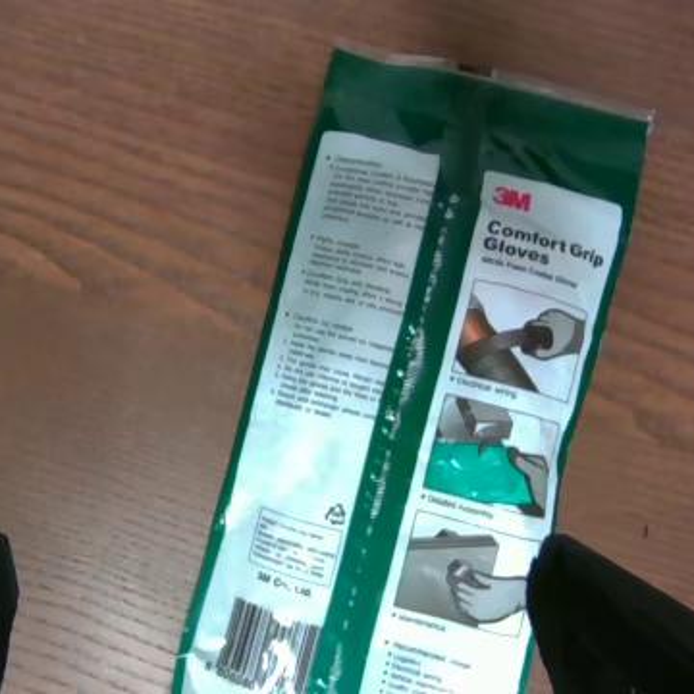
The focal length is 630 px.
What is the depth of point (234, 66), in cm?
27.5
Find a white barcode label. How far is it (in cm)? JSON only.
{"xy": [265, 662], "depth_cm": 24.5}
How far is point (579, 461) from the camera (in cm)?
25.7
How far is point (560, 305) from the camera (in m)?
0.251
